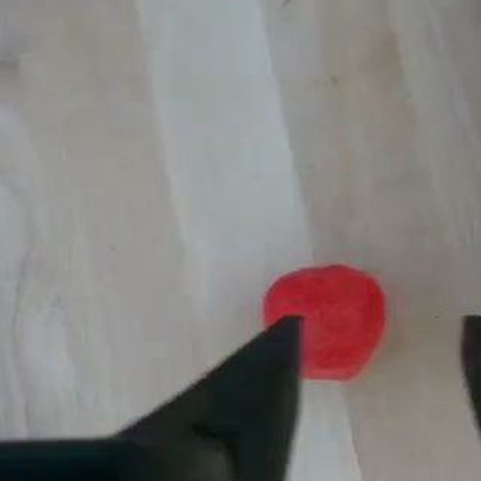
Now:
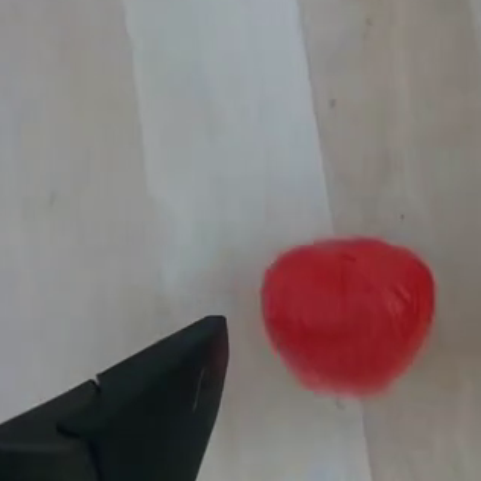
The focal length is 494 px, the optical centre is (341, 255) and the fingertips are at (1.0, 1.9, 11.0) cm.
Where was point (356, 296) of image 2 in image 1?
[329, 309]
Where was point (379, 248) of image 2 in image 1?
[343, 272]
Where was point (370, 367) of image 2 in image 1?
[344, 360]
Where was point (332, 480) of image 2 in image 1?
[325, 439]
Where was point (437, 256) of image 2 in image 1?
[391, 267]
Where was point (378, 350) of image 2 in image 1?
[345, 345]
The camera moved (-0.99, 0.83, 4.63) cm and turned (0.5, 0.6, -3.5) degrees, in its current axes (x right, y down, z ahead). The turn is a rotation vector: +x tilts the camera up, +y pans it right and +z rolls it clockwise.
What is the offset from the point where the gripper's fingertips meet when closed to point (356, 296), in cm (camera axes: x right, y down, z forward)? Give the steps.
Match in image 1: (329, 309)
Lens distortion: small
Corrected for the turn = (329, 309) rotated by (-0.5, -0.6, 3.5) degrees = (320, 312)
Disparity in x = 320 − 356 = -36 px
Pixels from centre = 320 − 341 = -21 px
Depth = (focal length × move right − pixels from centre × move ahead) / disparity = (494 × (-0.99) − (-21) × 4.63) / (-36) = (-489.06 − (-97.23)) / (-36) = -391.83 / (-36) = 10.9 cm
Right of the camera = (x − centre x) × depth / focal length = (356 − 341) × 10.9 / 494 = 0.3 cm
Down from the camera = (y − centre y) × depth / focal length = (296 − 255) × 10.9 / 494 = 0.9 cm
Offset = (right, down, depth) − fingertips = (0.3, 0.9, 10.9) − (1.0, 1.9, 11.0) = (-0.7, -1.0, -0.1) cm
Is that point where the fingertips would close? yes
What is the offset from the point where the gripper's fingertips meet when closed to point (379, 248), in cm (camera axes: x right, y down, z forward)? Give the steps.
Match in image 1: (343, 272)
Lens distortion: small
Corrected for the turn = (343, 272) rotated by (-0.5, -0.6, 3.5) degrees = (337, 276)
Disparity in x = 337 − 379 = -42 px
Pixels from centre = 337 − 341 = -4 px
Depth = (focal length × move right − pixels from centre × move ahead) / disparity = (494 × (-0.99) − (-4) × 4.63) / (-42) = (-489.06 − (-18.52)) / (-42) = -470.54 / (-42) = 11.2 cm
Right of the camera = (x − centre x) × depth / focal length = (379 − 341) × 11.2 / 494 = 0.9 cm
Down from the camera = (y − centre y) × depth / focal length = (248 − 255) × 11.2 / 494 = -0.2 cm
Offset = (right, down, depth) − fingertips = (0.9, -0.2, 11.2) − (1.0, 1.9, 11.0) = (-0.1, -2.1, 0.2) cm
Is that point where the fingertips would close? no
